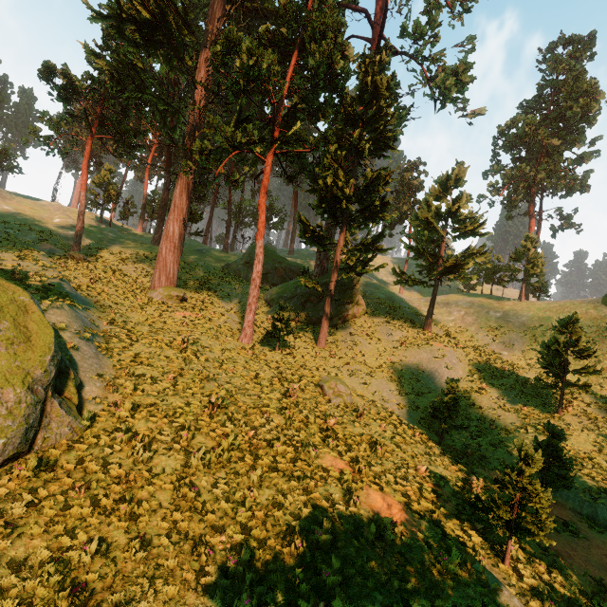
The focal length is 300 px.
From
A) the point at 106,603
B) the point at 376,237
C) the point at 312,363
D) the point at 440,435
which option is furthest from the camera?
the point at 376,237

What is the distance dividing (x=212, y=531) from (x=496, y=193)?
57.4m

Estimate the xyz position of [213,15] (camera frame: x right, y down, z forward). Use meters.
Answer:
(-7.38, -23.71, 25.00)

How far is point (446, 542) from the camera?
8656 mm

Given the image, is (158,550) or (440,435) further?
(440,435)

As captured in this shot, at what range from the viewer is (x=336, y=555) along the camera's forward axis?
7.73 meters

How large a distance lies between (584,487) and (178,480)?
17.1 metres

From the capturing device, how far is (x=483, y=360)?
82.8 ft

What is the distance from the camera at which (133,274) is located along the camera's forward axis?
2908cm

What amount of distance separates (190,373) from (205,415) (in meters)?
3.24

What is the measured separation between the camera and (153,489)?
8.16 meters

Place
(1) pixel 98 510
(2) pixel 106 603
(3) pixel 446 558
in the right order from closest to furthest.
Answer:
(2) pixel 106 603, (1) pixel 98 510, (3) pixel 446 558

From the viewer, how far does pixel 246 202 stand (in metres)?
61.5

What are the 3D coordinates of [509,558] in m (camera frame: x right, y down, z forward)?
(6.34, 7.83, 9.33)

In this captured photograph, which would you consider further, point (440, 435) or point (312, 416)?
point (440, 435)

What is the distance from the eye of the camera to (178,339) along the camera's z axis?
17.4 metres

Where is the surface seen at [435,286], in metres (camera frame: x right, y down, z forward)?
(13.32, -1.67, 30.55)

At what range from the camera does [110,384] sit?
11.4 m

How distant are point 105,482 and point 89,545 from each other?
5.68 feet

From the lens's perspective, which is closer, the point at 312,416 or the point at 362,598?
the point at 362,598

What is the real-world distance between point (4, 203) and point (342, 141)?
36.3 m

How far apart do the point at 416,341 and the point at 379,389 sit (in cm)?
917

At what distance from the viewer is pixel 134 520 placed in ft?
24.1
